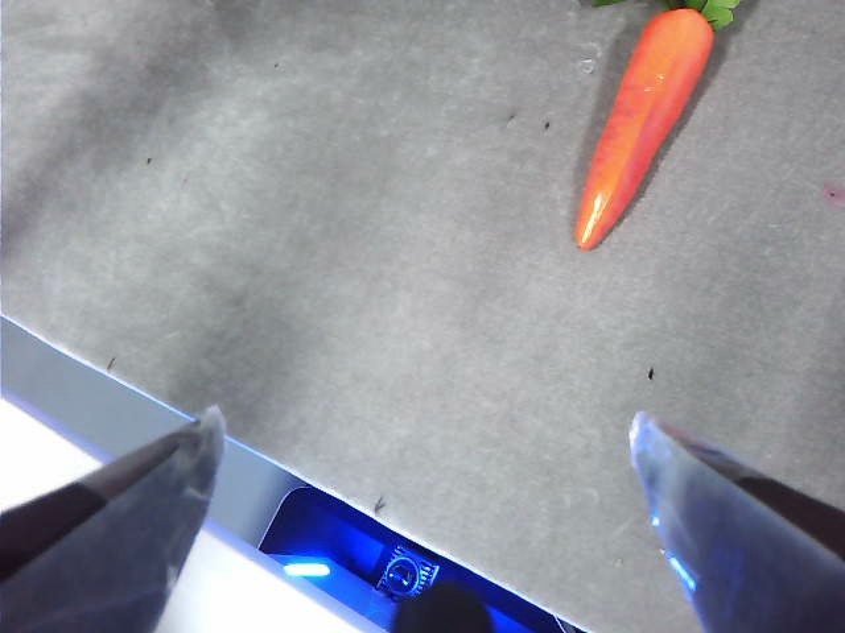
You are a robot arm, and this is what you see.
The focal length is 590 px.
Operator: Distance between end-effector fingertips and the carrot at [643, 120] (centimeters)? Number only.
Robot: 25.6
